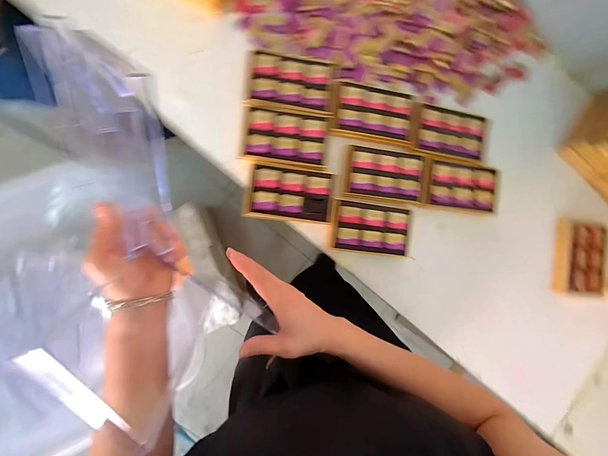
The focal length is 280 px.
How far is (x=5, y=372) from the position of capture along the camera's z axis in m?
0.810

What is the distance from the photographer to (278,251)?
1405mm

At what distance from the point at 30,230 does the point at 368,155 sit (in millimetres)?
944

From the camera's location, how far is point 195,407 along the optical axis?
4.395 ft

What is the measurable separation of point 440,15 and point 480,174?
34.0 cm

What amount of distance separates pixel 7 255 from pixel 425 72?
1.166 meters

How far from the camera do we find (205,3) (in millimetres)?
524

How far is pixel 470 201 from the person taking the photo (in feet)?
2.010

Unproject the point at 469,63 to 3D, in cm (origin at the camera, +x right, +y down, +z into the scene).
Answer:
(38.3, -37.9, 65.8)

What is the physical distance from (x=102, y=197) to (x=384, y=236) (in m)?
0.867

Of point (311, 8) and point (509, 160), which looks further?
point (509, 160)

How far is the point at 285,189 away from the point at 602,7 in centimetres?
90.1

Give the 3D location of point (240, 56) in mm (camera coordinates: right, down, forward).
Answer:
(-130, -349, 578)

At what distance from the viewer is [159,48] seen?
54.1 centimetres

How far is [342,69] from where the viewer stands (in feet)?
1.949

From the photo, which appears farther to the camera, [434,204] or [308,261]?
[308,261]

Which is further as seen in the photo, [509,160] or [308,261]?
[308,261]

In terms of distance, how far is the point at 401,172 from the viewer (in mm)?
587

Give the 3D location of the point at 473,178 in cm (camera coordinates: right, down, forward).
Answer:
(36.3, -10.7, 61.2)

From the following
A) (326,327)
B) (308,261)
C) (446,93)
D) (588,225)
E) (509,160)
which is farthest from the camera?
(308,261)

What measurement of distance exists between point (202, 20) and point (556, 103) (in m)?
0.846

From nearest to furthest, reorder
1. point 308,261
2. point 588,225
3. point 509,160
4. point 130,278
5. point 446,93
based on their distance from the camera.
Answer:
point 130,278 < point 446,93 < point 588,225 < point 509,160 < point 308,261

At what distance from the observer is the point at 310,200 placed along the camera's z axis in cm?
55.8
